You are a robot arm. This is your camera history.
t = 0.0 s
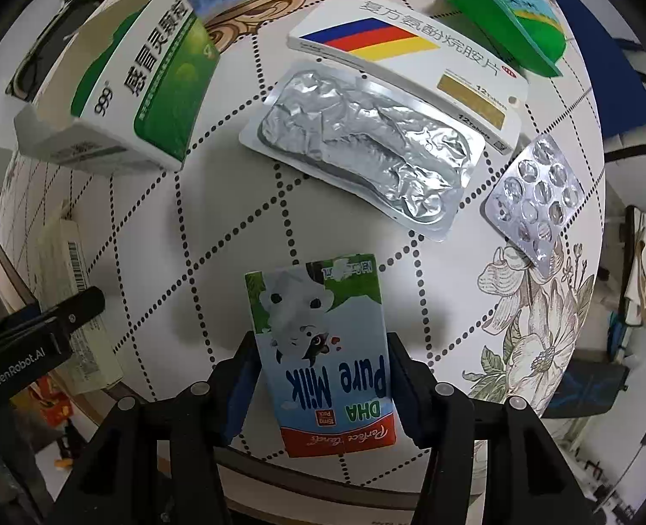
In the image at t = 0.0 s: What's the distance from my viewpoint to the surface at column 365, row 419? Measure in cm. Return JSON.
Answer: {"estimate_cm": 10.0}
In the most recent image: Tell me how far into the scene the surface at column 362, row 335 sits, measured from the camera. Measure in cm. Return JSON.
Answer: {"estimate_cm": 10.1}
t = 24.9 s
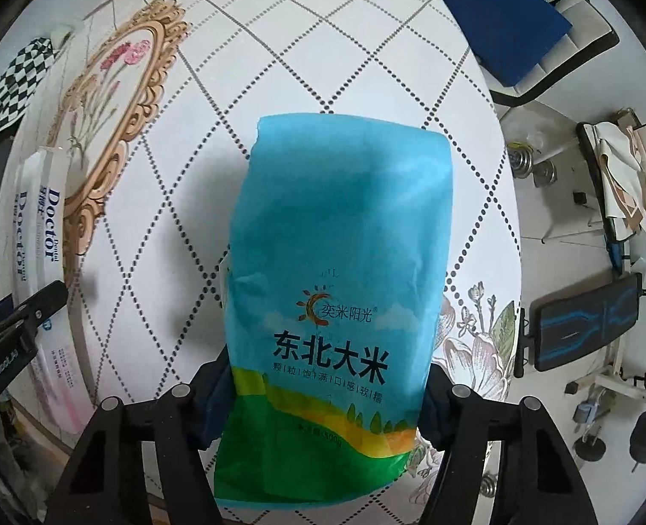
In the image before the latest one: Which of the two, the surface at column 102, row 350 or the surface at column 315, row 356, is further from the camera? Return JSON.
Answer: {"estimate": "surface at column 102, row 350"}
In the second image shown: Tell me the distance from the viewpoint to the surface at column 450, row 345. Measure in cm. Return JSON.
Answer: {"estimate_cm": 11.5}
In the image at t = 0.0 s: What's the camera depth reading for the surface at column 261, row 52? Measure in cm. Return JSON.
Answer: {"estimate_cm": 19.2}
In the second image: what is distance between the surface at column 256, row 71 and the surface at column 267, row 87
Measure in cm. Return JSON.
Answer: {"estimate_cm": 1.6}
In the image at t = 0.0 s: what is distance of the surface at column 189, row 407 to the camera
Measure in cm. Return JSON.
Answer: {"estimate_cm": 7.1}
